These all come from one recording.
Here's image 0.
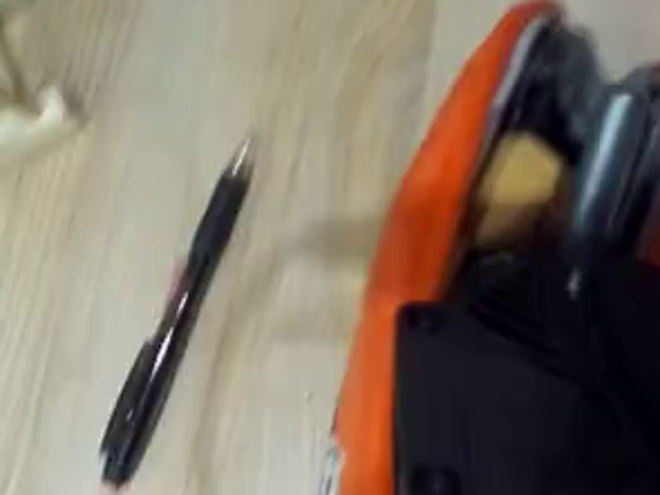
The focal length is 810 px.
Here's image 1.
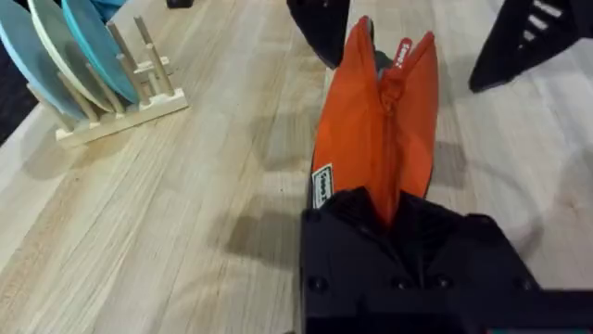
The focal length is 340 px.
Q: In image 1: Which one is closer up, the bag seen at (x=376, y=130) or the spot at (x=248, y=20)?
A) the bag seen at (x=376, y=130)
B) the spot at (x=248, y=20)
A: A)
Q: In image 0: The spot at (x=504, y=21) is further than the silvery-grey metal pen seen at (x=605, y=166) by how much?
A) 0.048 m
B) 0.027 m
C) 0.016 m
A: A)
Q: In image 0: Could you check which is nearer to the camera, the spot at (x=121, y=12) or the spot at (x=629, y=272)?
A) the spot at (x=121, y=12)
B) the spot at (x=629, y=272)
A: B)
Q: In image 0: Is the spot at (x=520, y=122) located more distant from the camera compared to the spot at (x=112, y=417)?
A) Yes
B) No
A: B)
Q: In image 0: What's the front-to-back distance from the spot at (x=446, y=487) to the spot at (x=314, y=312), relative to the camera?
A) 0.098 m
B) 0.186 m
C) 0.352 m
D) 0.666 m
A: B)
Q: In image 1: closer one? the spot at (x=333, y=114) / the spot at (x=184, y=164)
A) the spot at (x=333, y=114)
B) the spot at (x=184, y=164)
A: A)
